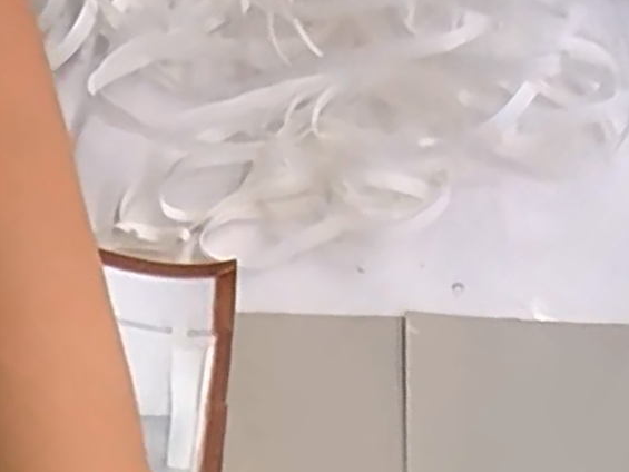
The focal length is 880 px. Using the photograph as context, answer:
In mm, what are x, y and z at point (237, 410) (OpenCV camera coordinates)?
(-28, 66, 343)

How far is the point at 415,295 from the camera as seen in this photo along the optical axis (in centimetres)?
38.0

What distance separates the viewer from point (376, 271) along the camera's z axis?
0.382 metres

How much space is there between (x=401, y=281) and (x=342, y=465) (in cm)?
8.6

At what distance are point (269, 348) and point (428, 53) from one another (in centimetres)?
14.6

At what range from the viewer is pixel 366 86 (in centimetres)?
43.7

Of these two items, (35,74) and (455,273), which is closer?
(35,74)

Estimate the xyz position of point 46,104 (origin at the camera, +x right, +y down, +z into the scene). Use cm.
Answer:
(-8.6, -4.3, 29.9)

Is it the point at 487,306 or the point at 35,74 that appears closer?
the point at 35,74

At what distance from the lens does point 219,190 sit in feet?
1.327

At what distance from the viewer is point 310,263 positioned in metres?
0.383

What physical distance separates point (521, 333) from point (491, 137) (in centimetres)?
8.6

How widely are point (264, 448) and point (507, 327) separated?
0.110 m

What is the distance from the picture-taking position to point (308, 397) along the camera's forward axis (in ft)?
1.138

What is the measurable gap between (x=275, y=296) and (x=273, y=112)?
85mm

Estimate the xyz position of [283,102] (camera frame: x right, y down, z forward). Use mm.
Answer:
(-13, -61, 405)

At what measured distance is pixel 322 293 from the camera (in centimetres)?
38.7

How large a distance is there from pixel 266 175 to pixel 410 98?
82 millimetres

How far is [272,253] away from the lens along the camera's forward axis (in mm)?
385

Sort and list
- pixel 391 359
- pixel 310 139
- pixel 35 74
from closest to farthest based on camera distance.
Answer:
pixel 35 74
pixel 391 359
pixel 310 139

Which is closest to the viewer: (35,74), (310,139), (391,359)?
(35,74)

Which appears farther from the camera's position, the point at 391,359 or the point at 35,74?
the point at 391,359

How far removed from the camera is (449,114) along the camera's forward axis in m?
0.412
